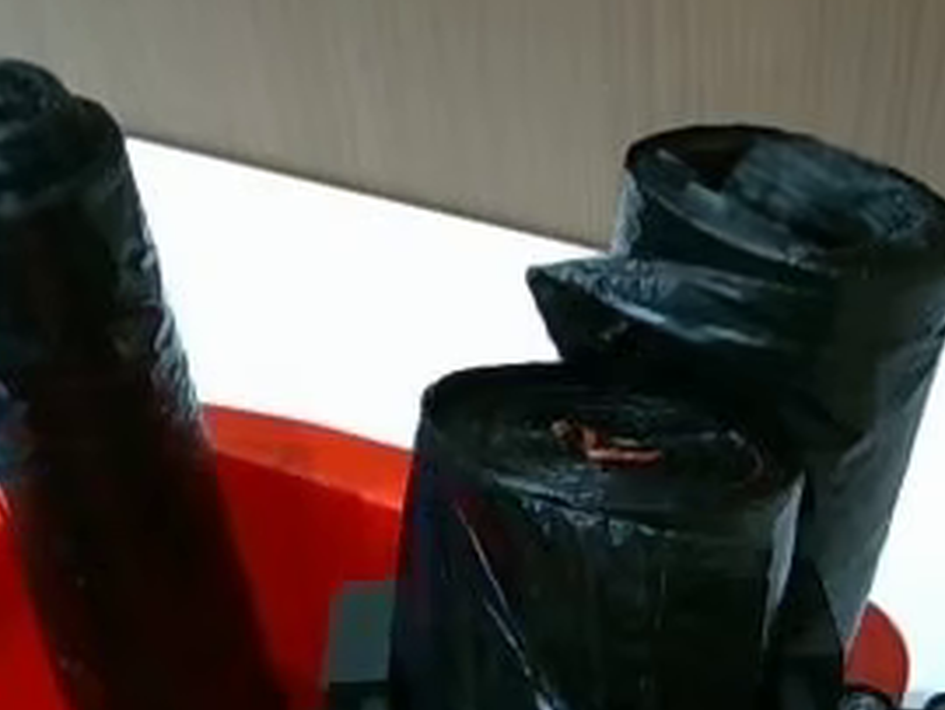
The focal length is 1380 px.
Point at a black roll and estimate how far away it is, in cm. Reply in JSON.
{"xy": [782, 278], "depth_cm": 17.3}
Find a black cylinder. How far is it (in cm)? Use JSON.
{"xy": [19, 330], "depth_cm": 21.5}
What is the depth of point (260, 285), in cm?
44.2
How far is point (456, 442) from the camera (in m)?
0.14
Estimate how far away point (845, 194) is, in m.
0.18
